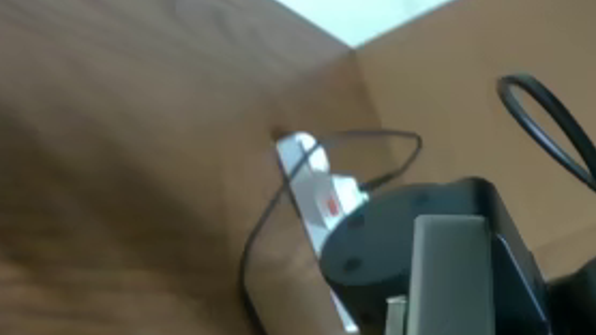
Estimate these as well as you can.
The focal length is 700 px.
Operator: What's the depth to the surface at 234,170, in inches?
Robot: The depth is 25.4 inches.
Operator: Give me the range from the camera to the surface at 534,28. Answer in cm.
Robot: Its depth is about 104.0 centimeters.
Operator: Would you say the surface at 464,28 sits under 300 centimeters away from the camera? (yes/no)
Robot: Yes
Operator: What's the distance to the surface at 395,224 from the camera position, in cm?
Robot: It's about 27.0 centimeters away.
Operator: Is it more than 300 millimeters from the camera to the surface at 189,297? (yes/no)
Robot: Yes
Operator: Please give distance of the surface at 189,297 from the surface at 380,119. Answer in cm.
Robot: roughly 69.1 centimeters
